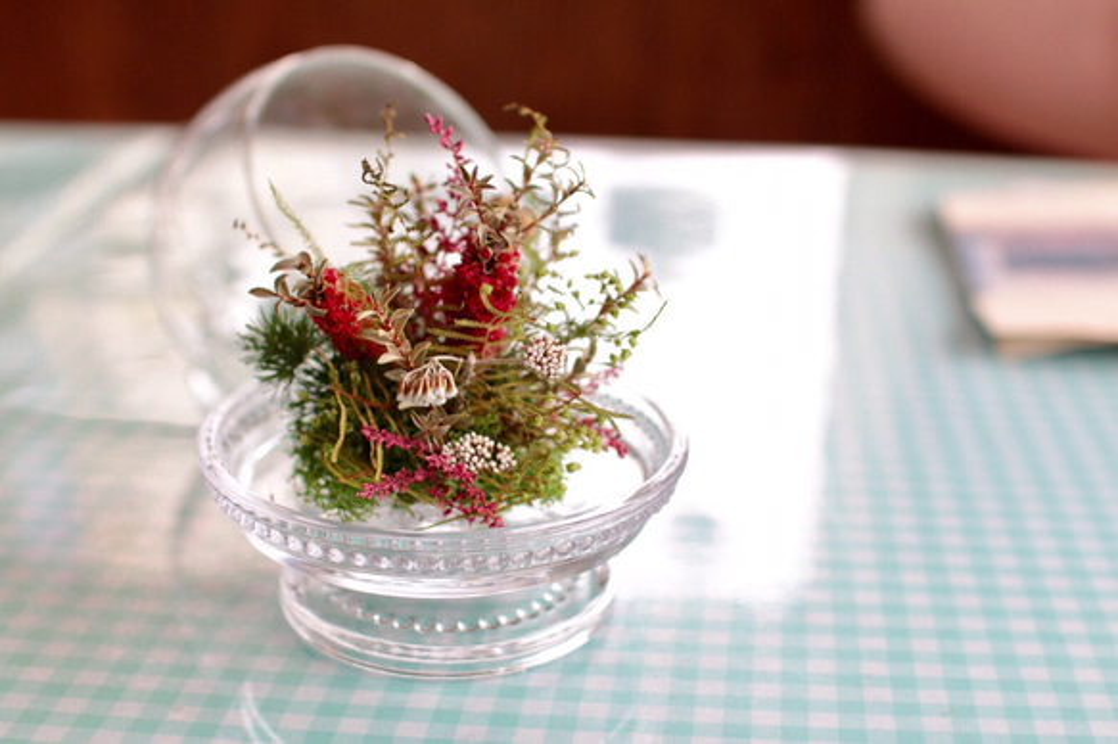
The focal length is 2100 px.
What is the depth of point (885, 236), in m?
0.733
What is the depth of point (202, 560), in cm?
50.2
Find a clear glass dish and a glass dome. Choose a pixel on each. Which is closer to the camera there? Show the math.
Clear glass dish: at (440, 566), depth ≈ 44.1 cm
Glass dome: at (302, 165), depth ≈ 64.1 cm
Compare the depths: 44.1 < 64.1
Answer: clear glass dish
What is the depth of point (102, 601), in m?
0.486
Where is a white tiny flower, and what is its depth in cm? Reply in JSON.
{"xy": [480, 453], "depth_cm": 44.2}
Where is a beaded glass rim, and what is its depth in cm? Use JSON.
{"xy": [417, 541], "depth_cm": 43.7}
